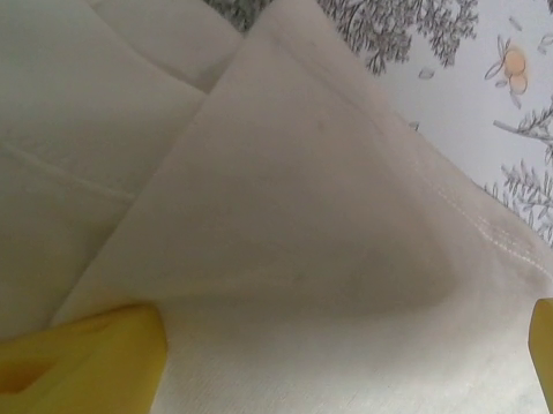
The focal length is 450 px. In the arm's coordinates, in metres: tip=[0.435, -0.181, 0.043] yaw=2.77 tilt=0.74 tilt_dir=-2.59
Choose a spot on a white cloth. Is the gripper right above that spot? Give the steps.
White cloth: at (338, 284)
Where the gripper would land: (310, 306)
Error right in the image: about 0.007 m
Error up in the image: about 0.005 m
Image right, in the arm's axes = (cos(yaw), sin(yaw)) = (cos(2.77), sin(2.77)) = (-0.932, 0.363)
Image up, in the arm's axes = (-sin(yaw), cos(yaw)) = (-0.363, -0.932)
Move = error right * image right + error up * image up = 0.007 * (-0.932, 0.363) + 0.005 * (-0.363, -0.932) = (-0.008, -0.002) m
Target = tip + move = (0.435, -0.181) + (-0.008, -0.002) = (0.427, -0.183) m
Length of the move = sqrt((-0.008)^2 + (-0.002)^2) = 0.008 m
Lined up (within 0.02 m)? 0.008 < 0.02, so yes
